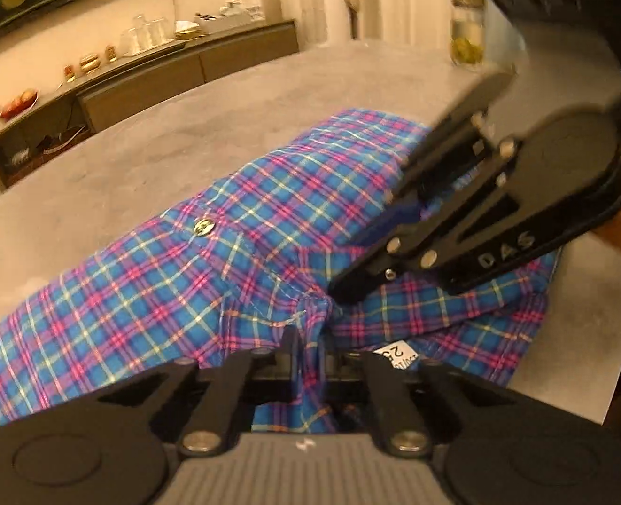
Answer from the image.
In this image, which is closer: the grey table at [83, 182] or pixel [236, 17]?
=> The grey table at [83, 182] is closest.
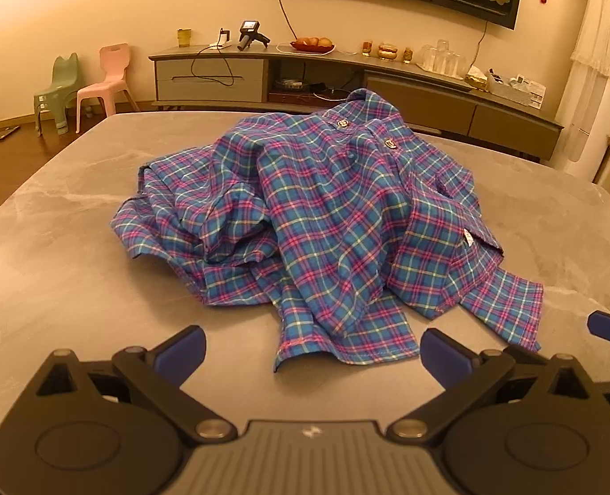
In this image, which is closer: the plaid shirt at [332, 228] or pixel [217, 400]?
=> Pixel [217, 400] is closest.
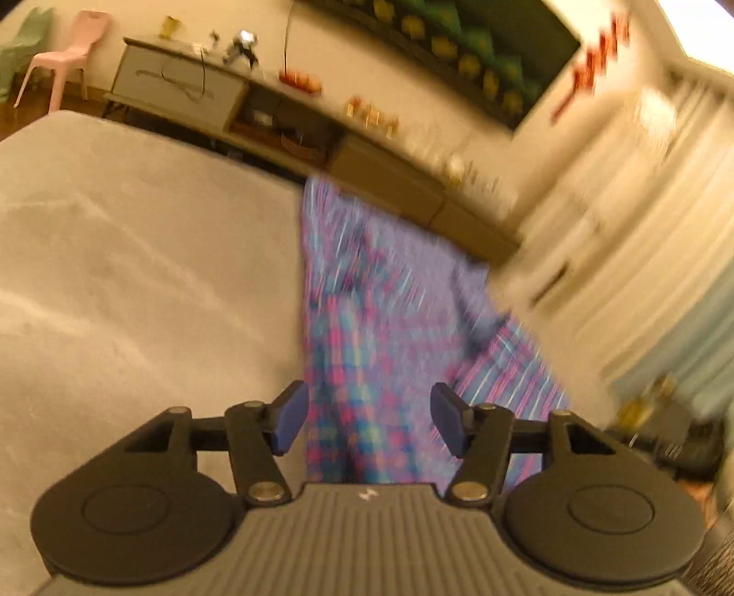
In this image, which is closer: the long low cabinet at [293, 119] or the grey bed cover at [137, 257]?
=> The grey bed cover is closest.
